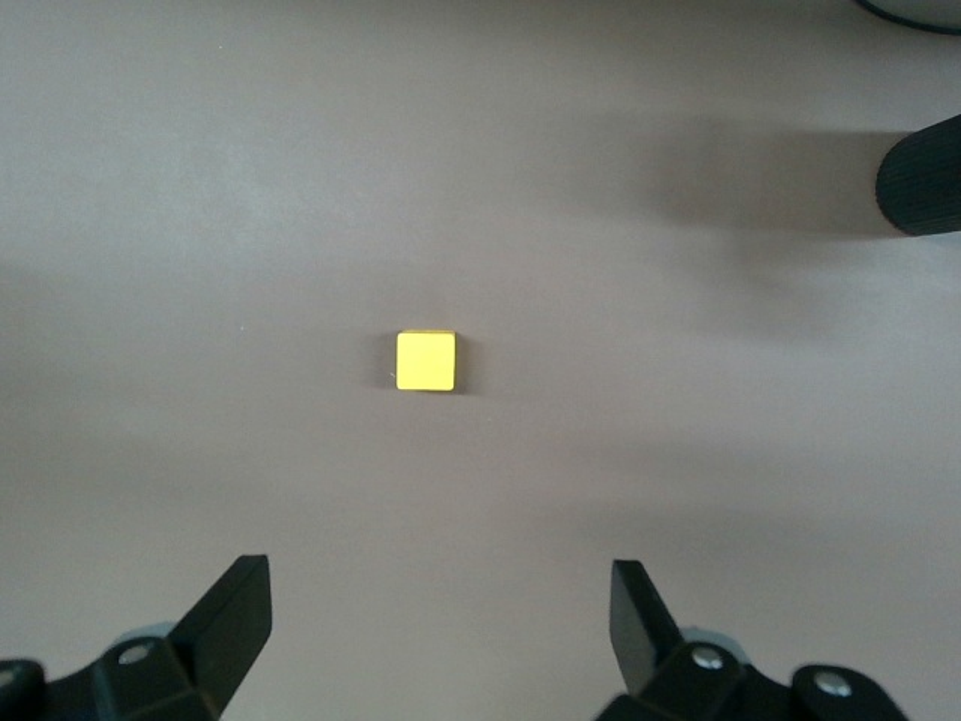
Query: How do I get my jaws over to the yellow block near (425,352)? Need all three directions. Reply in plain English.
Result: Roughly 36 millimeters left, 30 millimeters up and 341 millimeters forward.
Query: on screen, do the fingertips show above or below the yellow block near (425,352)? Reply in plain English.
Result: The fingertips appear below the yellow block near (425,352) in the picture.
